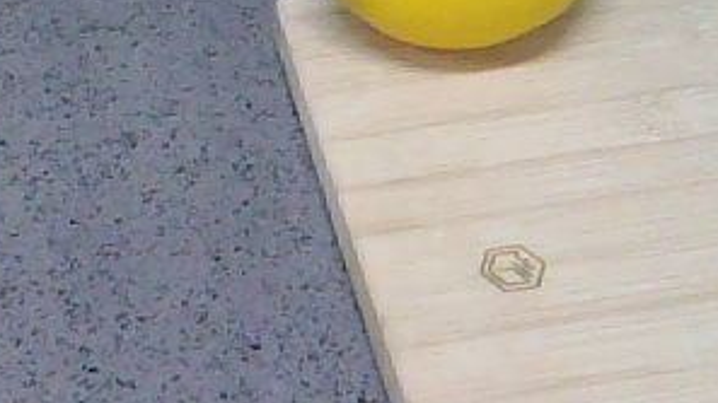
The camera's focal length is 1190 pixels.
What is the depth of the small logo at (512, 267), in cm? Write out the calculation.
Real span ≈ 1.7 cm
Edges: (482, 267), (545, 267)
Span in pixels = 545 - 482 = 63 px
Distance from the camera = focal length * real span / span in pixels = 1190 * 1.7 / 63 = 32.1 cm
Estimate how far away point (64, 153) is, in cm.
38.5
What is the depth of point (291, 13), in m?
0.398
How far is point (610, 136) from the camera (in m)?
0.354
